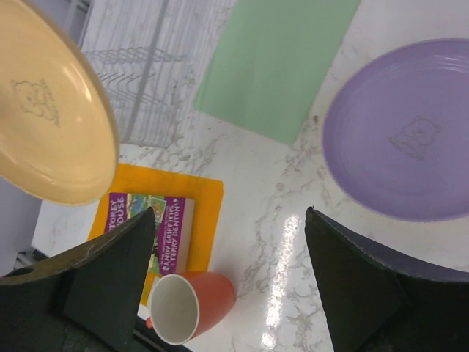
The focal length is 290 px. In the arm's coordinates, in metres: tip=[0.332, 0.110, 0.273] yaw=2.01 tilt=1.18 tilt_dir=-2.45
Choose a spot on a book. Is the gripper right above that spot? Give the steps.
Book: pixel (173, 212)
Spot straight below the gripper: (336, 234)
Error right in the picture ~ -0.252 m
Error up in the picture ~ 0.043 m
Picture right, in the arm's axes = (cos(yaw), sin(yaw)) = (cos(2.01), sin(2.01)) = (-0.425, 0.905)
Picture up, in the arm's axes = (-sin(yaw), cos(yaw)) = (-0.905, -0.425)
Move = error right * picture right + error up * picture up = -0.252 * (-0.425, 0.905) + 0.043 * (-0.905, -0.425) = (0.068, -0.246) m
New position = tip + move = (0.332, 0.110) + (0.068, -0.246) = (0.400, -0.136) m
Distance to move = sqrt(0.068**2 + (-0.246)**2) = 0.255 m
Lined up (within 0.02 m)? 0.255 >= 0.02, so no
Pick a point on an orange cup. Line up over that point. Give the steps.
Orange cup: pixel (187, 302)
Spot straight below the gripper: (336, 234)
Error right in the picture ~ -0.200 m
Error up in the picture ~ -0.090 m
Picture right, in the arm's axes = (cos(yaw), sin(yaw)) = (cos(2.01), sin(2.01)) = (-0.425, 0.905)
Picture up, in the arm's axes = (-sin(yaw), cos(yaw)) = (-0.905, -0.425)
Move = error right * picture right + error up * picture up = -0.200 * (-0.425, 0.905) + (-0.090) * (-0.905, -0.425) = (0.166, -0.143) m
New position = tip + move = (0.332, 0.110) + (0.166, -0.143) = (0.498, -0.033) m
Distance to move = sqrt(0.166**2 + (-0.143)**2) = 0.219 m
Lined up before moving (within 0.02 m)? 0.219 >= 0.02, so no
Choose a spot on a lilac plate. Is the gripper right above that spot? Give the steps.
Lilac plate: pixel (396, 131)
Spot straight below the gripper: (336, 234)
Error right in the picture ~ 0.083 m
Error up in the picture ~ 0.116 m
Picture right, in the arm's axes = (cos(yaw), sin(yaw)) = (cos(2.01), sin(2.01)) = (-0.425, 0.905)
Picture up, in the arm's axes = (-sin(yaw), cos(yaw)) = (-0.905, -0.425)
Move = error right * picture right + error up * picture up = 0.083 * (-0.425, 0.905) + 0.116 * (-0.905, -0.425) = (-0.140, 0.026) m
New position = tip + move = (0.332, 0.110) + (-0.140, 0.026) = (0.192, 0.136) m
Distance to move = sqrt((-0.140)**2 + 0.026**2) = 0.142 m
Lined up (within 0.02 m)? 0.142 >= 0.02, so no
